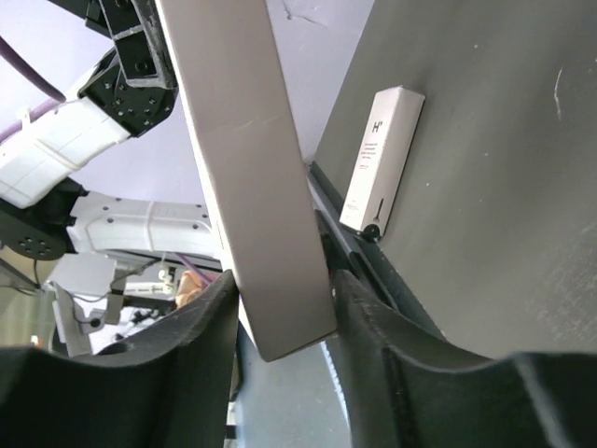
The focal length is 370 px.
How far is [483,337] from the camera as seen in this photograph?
0.891ft

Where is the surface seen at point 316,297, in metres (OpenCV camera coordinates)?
(0.006, 0.025, 0.130)

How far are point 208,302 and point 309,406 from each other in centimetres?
44.5

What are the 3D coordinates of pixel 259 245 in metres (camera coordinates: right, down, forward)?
(-0.013, 0.006, 0.124)

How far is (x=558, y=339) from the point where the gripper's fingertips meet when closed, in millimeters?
186

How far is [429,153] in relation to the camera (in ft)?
1.24

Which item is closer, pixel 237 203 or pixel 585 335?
pixel 237 203

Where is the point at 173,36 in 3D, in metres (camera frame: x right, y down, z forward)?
(-0.037, -0.057, 0.108)

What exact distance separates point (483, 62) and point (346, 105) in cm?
29.8

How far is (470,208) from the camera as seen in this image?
0.31m

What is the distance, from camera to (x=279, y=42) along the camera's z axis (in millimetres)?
676

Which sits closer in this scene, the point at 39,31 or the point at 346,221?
the point at 346,221

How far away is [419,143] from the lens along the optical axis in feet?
1.31

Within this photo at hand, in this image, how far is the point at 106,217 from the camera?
441 millimetres

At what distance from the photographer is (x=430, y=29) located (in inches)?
16.81

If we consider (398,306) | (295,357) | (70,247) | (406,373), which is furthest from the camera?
(295,357)

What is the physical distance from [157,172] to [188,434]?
74.9 cm

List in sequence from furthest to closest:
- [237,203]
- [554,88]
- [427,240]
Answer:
[427,240]
[554,88]
[237,203]

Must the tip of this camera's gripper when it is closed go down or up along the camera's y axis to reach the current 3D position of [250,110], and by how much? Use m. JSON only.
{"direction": "up", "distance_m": 0.057}

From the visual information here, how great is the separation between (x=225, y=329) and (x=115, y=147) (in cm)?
72.9

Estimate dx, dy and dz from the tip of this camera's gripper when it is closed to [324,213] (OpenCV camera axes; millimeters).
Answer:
(45, -43, 443)

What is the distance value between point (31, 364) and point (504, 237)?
301 mm

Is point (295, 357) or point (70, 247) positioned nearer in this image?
point (70, 247)

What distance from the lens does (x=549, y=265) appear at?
0.779 feet

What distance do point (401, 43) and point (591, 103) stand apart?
303 millimetres

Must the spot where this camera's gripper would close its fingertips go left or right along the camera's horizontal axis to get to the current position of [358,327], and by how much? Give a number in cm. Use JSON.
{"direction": "right", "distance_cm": 1.9}

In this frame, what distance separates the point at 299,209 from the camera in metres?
0.12
